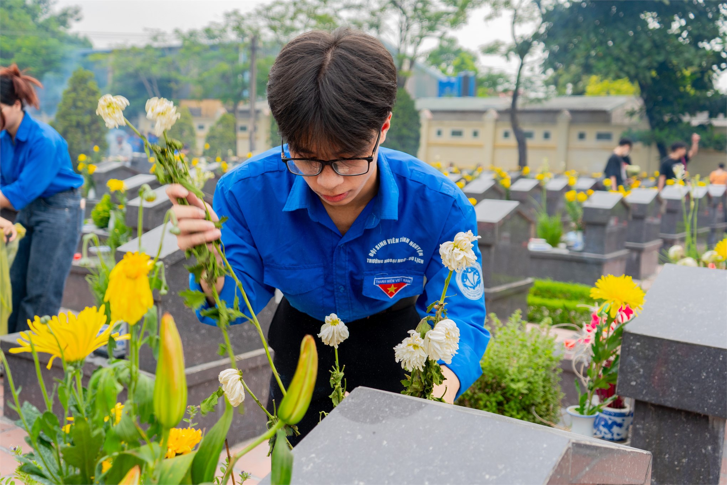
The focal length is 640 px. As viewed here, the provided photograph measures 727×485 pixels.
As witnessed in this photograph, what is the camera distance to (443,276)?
1545 mm

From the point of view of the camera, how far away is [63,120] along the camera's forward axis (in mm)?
18734

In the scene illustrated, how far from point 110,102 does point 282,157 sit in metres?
0.69

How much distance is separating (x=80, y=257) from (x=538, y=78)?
25.9m

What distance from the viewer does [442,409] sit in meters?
0.85

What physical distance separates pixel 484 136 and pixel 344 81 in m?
29.2

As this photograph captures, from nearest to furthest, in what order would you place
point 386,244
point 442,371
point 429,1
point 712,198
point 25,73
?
1. point 442,371
2. point 386,244
3. point 25,73
4. point 712,198
5. point 429,1

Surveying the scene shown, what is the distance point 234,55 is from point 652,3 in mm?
16309

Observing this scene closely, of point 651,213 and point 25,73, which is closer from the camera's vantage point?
point 25,73

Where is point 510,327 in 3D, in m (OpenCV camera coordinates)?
(0.72, 0.42, 3.12)

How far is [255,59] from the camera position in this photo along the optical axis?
77.1 ft

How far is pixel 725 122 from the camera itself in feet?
85.3

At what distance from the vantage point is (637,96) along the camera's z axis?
86.1 ft

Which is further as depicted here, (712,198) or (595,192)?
(712,198)

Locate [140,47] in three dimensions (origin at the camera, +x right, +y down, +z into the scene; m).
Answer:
(-8.98, -7.87, 25.64)

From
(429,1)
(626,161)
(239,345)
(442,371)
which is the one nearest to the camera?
(442,371)

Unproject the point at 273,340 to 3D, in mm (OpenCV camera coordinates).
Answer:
(-290, 315, 2037)

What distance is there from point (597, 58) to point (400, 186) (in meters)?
26.1

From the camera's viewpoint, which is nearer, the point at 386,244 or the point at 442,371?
the point at 442,371

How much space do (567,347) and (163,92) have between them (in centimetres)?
2519

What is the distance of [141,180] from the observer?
735cm

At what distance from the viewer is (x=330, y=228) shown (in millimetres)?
1711

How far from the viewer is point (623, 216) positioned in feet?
25.6
